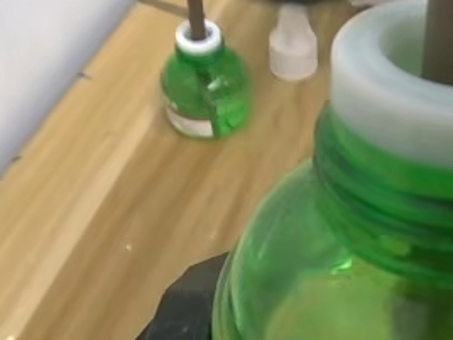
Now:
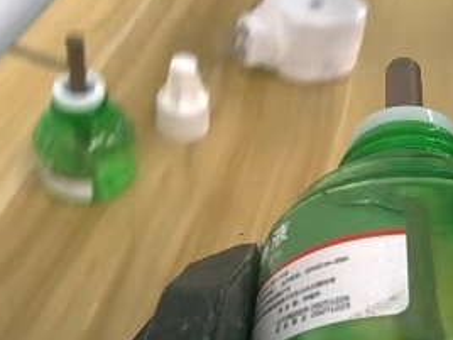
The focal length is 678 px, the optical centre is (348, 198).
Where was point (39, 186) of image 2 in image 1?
[167, 124]
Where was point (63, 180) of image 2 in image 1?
[187, 117]
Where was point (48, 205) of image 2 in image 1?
[175, 140]
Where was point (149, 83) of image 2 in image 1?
[263, 26]
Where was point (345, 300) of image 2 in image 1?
moved
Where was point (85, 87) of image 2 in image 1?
[204, 33]
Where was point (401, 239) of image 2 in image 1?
moved
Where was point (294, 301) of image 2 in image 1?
moved
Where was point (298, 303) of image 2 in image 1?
moved
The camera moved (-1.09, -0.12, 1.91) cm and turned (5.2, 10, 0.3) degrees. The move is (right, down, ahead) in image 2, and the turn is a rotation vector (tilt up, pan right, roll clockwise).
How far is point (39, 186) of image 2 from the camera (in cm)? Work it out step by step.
Match in image 1: (167, 124)
Lens distortion: small
Corrected for the turn = (167, 124) rotated by (-5.2, -10, -0.3) degrees = (34, 185)
Disparity in x = 34 − 39 = -5 px, too small to triangulate
Estimated depth ≈ 31.2 cm
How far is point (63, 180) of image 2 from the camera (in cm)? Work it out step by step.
Match in image 1: (187, 117)
Lens distortion: small
Corrected for the turn = (187, 117) rotated by (-5.2, -10, -0.3) degrees = (56, 177)
Disparity in x = 56 − 63 = -7 px, too small to triangulate
Estimated depth ≈ 30.1 cm
